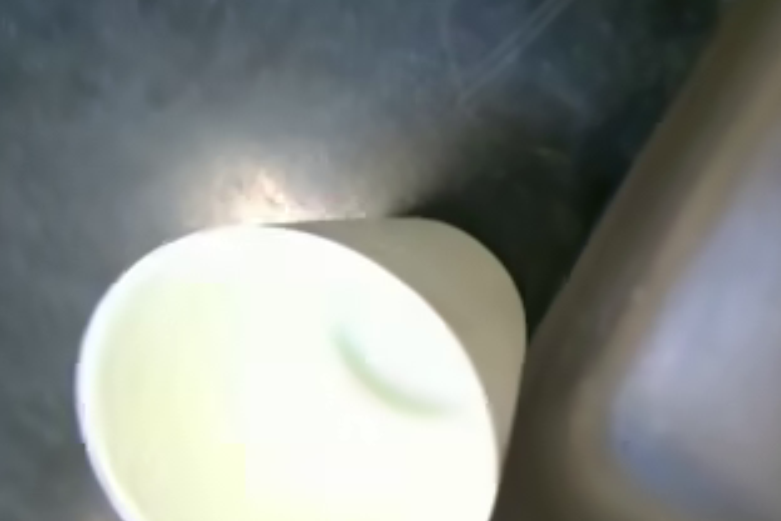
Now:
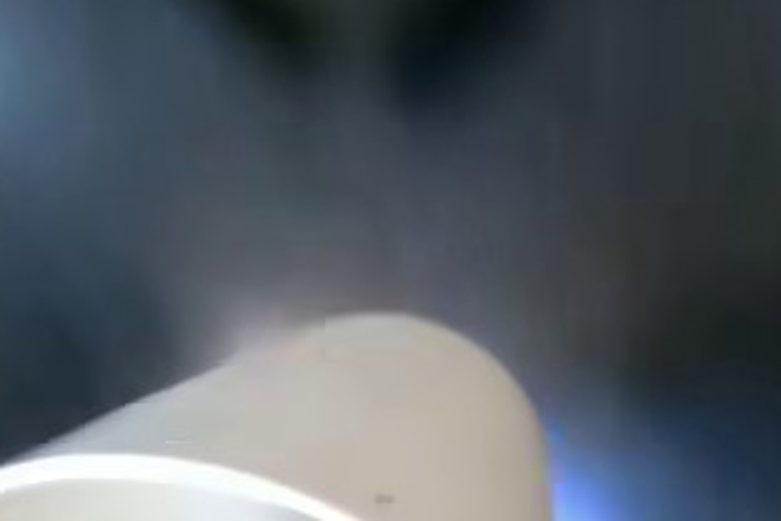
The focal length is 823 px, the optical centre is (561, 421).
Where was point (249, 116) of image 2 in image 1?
out of view
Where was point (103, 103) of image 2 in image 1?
out of view
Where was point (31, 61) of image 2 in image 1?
out of view
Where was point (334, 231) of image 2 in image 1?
out of view
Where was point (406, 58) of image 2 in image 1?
out of view
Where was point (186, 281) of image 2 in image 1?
out of view
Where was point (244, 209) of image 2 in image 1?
out of view
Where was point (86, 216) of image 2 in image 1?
out of view
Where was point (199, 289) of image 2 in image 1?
out of view
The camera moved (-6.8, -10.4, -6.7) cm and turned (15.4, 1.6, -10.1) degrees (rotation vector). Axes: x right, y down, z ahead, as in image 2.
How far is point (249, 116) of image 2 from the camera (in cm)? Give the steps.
In image 1: out of view, so can't triangulate
Estimated depth ≈ 28.3 cm
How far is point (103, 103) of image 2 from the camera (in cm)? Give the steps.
In image 1: out of view, so can't triangulate
Estimated depth ≈ 28.8 cm
